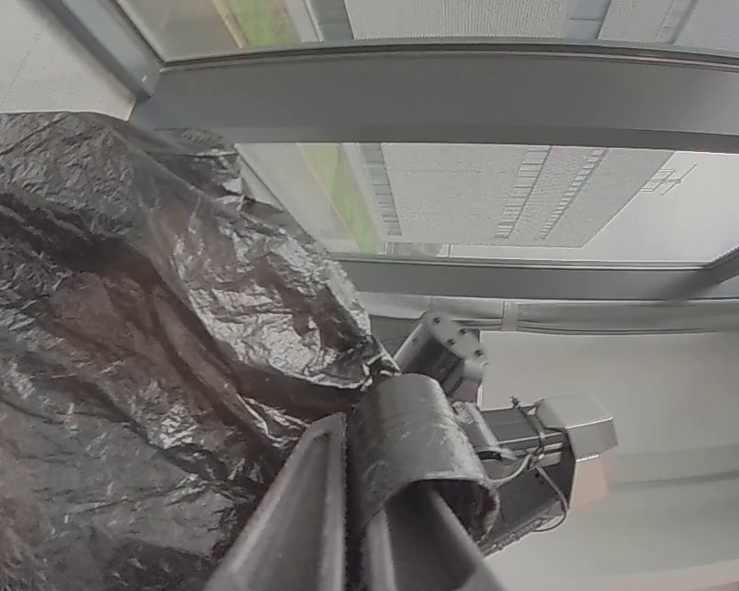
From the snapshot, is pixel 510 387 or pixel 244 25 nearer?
pixel 244 25

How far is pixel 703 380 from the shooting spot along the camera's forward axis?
2.318m

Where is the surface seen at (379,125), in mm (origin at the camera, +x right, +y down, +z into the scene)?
(18, -275, 676)

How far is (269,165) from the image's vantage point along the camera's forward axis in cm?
119.2

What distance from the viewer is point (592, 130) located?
62.6 cm

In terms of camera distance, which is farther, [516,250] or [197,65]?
[516,250]

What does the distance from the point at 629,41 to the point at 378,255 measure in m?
1.444

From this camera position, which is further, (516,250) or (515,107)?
(516,250)

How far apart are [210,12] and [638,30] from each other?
2.458 feet

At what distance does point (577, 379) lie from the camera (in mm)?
2318

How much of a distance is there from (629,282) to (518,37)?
1.775m

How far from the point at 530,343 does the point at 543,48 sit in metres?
1.919

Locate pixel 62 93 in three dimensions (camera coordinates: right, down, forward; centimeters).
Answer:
(-51.0, -31.1, 56.7)

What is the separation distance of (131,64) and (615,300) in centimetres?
235.5

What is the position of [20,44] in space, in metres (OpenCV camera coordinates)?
(-0.526, -0.348, 0.462)

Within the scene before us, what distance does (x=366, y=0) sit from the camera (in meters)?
0.589

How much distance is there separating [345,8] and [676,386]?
2.708 metres

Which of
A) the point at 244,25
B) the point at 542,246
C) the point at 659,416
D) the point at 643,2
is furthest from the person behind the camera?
the point at 659,416

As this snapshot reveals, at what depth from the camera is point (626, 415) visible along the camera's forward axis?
7.584ft

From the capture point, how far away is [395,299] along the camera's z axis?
2.361 meters

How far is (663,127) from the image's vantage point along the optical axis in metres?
0.602

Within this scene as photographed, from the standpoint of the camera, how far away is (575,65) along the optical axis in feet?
2.083

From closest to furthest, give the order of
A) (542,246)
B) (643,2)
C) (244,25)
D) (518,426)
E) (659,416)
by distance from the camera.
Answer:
1. (518,426)
2. (643,2)
3. (244,25)
4. (542,246)
5. (659,416)
